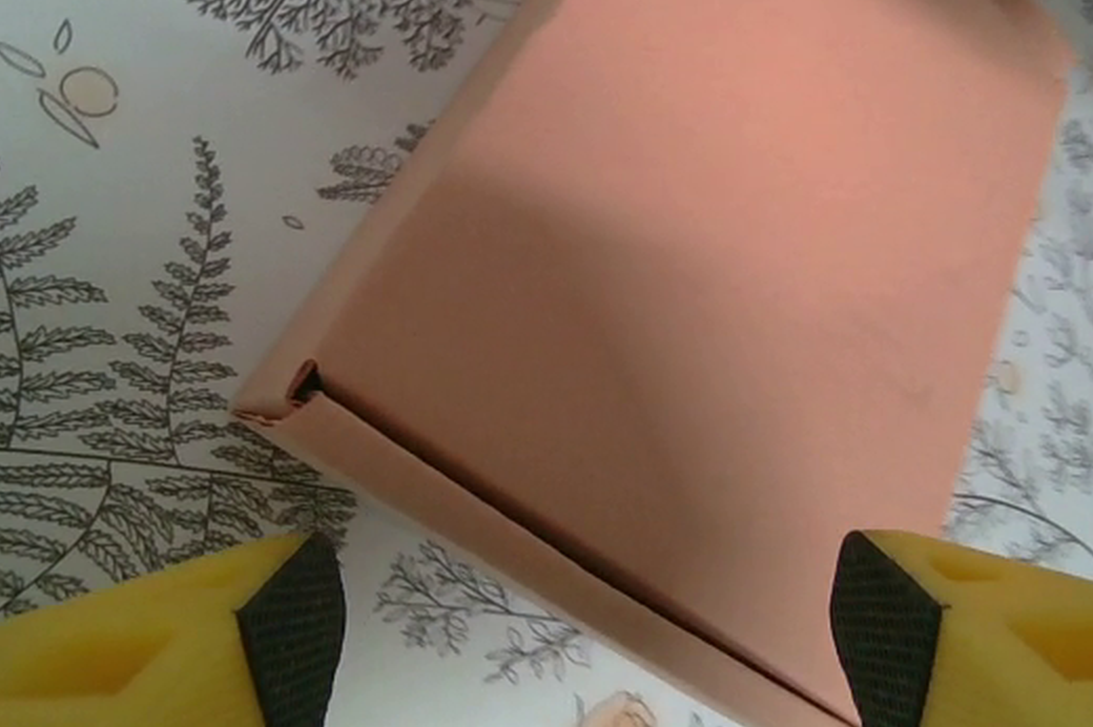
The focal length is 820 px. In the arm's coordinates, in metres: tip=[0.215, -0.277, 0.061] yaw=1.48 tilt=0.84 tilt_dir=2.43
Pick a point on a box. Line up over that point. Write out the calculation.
Box: pixel (736, 246)
Going straight down, the gripper lands at: (563, 563)
Error right in the image ≈ 0.028 m
Error up in the image ≈ 0.042 m
Image right, in the arm's axes = (cos(yaw), sin(yaw)) = (cos(1.48), sin(1.48)) = (0.091, 0.996)
Image up, in the arm's axes = (-sin(yaw), cos(yaw)) = (-0.996, 0.091)
Move = error right × image right + error up × image up = 0.028 × (0.091, 0.996) + 0.042 × (-0.996, 0.091) = (-0.039, 0.032) m
Target = tip + move = (0.215, -0.277) + (-0.039, 0.032) = (0.176, -0.245) m
Distance to move = √((-0.039)² + 0.032²) = 0.050 m
Lined up before the move (within 0.02 m)? 0.050 ≥ 0.02, so no
